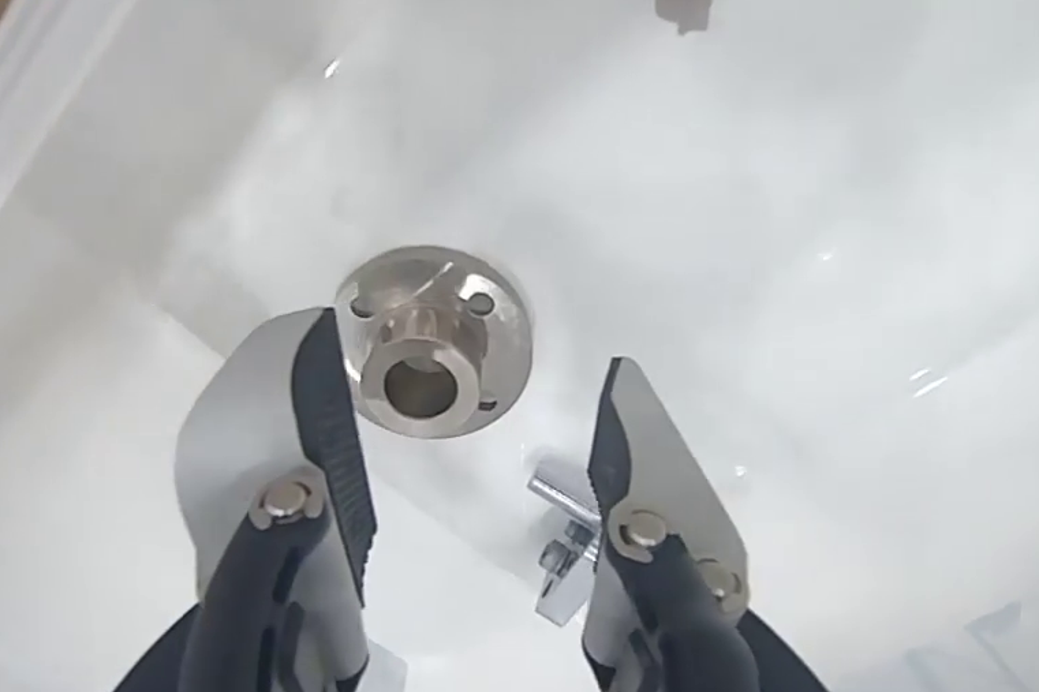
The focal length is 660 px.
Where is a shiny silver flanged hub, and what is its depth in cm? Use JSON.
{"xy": [436, 332], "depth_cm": 15.8}
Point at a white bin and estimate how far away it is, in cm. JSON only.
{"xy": [957, 242], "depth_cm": 15.5}
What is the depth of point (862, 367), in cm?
17.6
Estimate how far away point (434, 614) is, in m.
0.245
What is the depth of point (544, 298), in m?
0.171
